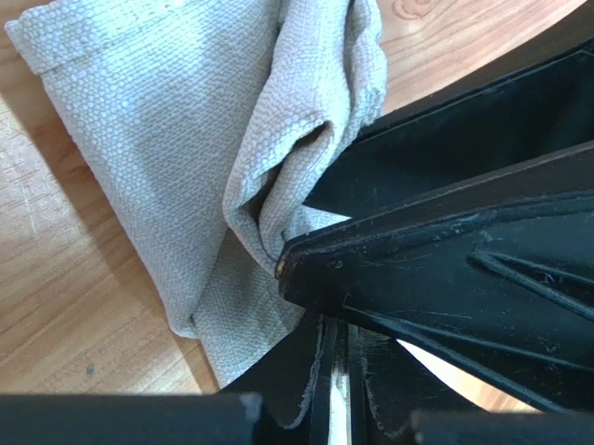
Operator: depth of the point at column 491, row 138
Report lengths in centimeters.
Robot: 11.7 cm
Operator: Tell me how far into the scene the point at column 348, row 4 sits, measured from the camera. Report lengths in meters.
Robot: 0.140 m
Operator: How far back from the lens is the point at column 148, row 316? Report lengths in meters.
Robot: 0.139 m
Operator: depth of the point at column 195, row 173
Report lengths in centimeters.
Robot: 13.4 cm
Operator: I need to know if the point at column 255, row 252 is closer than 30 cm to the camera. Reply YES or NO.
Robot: YES
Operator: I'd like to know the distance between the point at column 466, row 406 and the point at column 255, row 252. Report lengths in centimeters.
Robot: 6.8 cm
